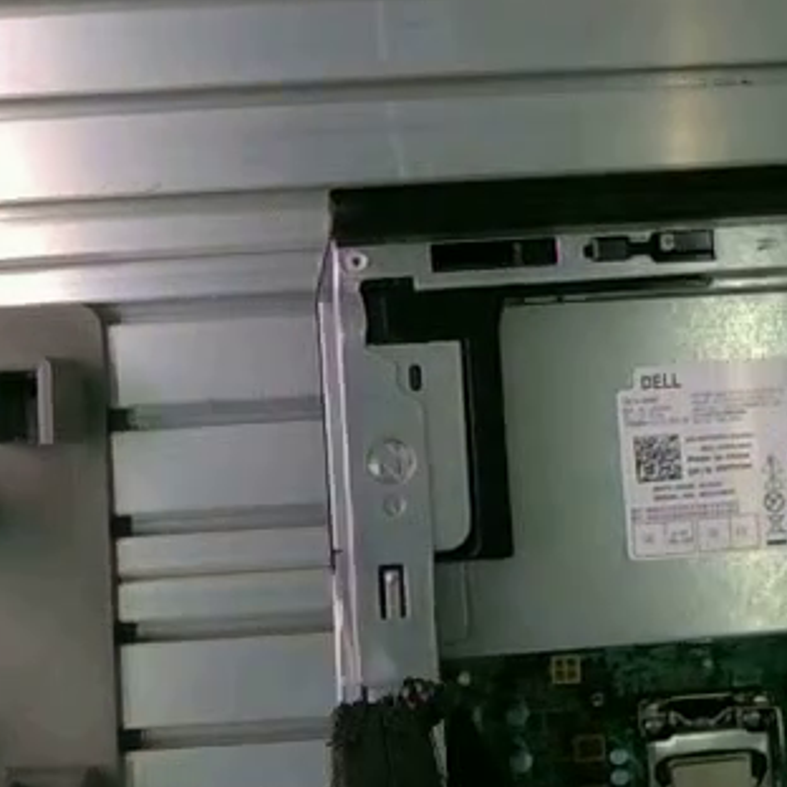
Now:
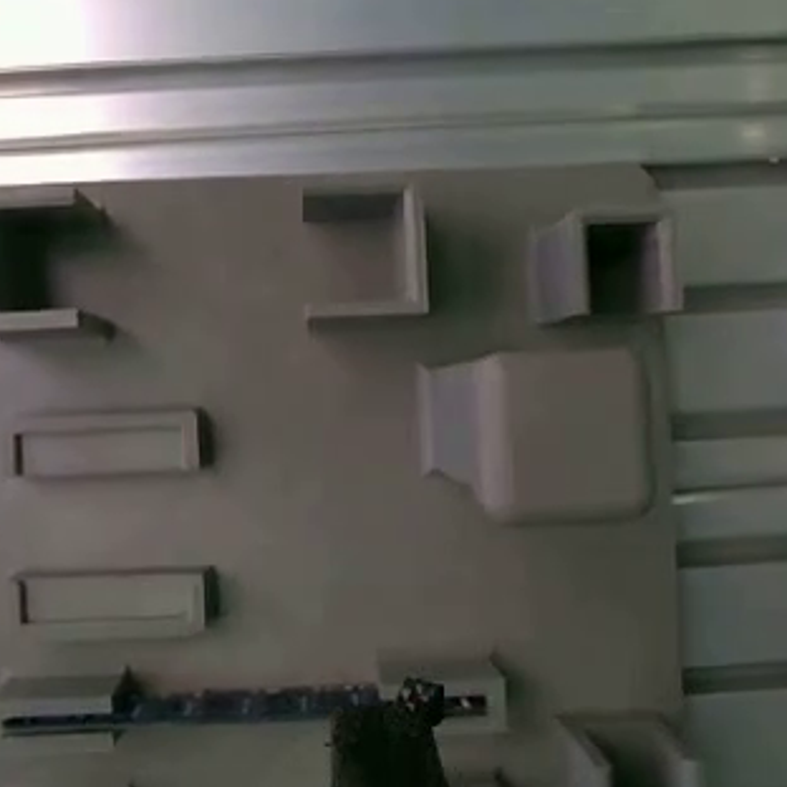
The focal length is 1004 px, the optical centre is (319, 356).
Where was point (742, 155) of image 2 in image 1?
[180, 296]
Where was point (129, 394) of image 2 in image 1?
out of view
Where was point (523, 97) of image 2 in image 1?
out of view
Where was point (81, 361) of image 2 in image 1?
out of view
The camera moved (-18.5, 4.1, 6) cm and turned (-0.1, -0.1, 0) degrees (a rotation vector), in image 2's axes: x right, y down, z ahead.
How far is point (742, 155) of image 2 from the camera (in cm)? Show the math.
Same point in image 1: (180, 296)
Lens distortion: small
Corrected for the turn = (180, 296) rotated by (0.1, 0.1, 0) degrees = (182, 294)
Disparity in x = 182 - 742 = -560 px
Pixels from centre = 182 - 319 = -137 px
Depth = (focal length * move right - pixels from centre * move ahead) / disparity = (1004 * (-18.5) - (-137) * 6) / (-560) = (-18574 - (-822)) / (-560) = -17752 / (-560) = 31.7 cm
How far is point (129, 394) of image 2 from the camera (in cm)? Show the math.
Same point in image 1: out of view, so can't triangulate
Depth: about 30.2 cm
